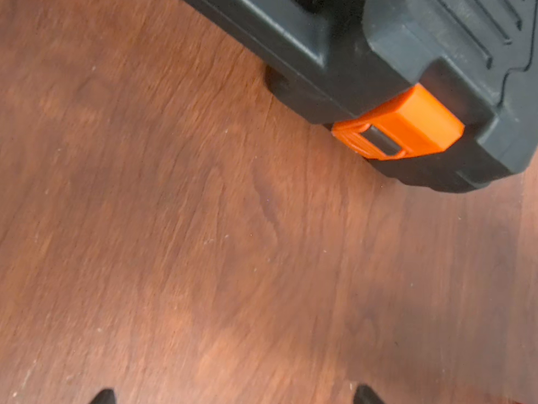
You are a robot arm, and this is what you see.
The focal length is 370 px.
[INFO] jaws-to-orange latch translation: right 3.1 inches, up 1.4 inches, forward 4.0 inches
